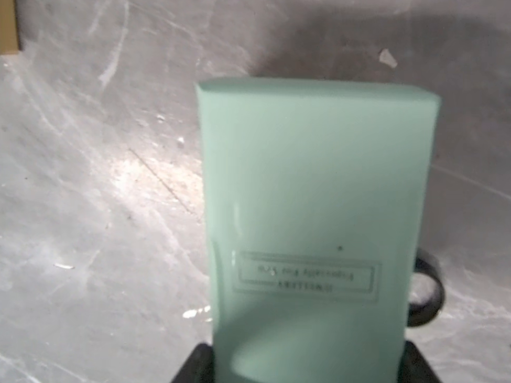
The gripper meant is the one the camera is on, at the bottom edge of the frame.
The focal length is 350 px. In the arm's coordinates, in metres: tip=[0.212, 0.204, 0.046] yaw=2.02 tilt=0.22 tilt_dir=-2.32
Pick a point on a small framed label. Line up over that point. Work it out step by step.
Small framed label: at (339, 280)
Going straight down, the gripper lands at: (295, 364)
Offset right in the image ≈ 0.010 m
Offset up in the image ≈ 0.027 m
Image right, in the arm's axes = (cos(yaw), sin(yaw)) = (cos(2.02), sin(2.02)) = (-0.434, 0.901)
Image up, in the arm's axes = (-sin(yaw), cos(yaw)) = (-0.901, -0.434)
Move = offset right × image right + offset up × image up = 0.010 × (-0.434, 0.901) + 0.027 × (-0.901, -0.434) = (-0.029, -0.003) m
Goal = tip + move = (0.212, 0.204) + (-0.029, -0.003) = (0.183, 0.201) m
Distance to move = √((-0.029)² + (-0.003)²) = 0.029 m
Lined up before moving (within 0.02 m)? 0.029 ≥ 0.02, so no
